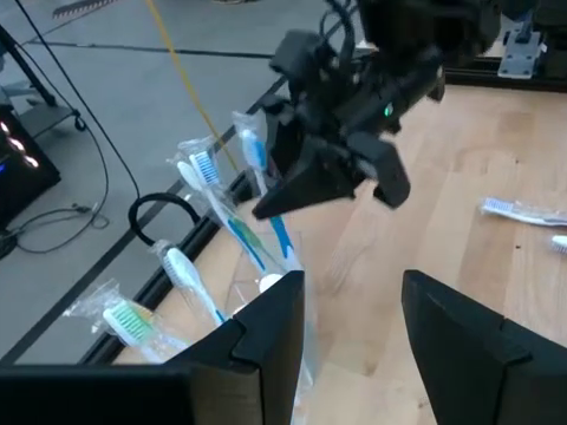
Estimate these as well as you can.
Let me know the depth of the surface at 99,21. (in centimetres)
~450.8 centimetres
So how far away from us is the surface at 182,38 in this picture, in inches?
~143.8 inches
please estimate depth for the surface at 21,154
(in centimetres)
~218.9 centimetres
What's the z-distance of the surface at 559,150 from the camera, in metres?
~0.480 metres
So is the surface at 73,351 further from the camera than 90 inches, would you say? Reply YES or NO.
NO
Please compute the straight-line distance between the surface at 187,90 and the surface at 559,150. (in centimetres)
~273.0 centimetres
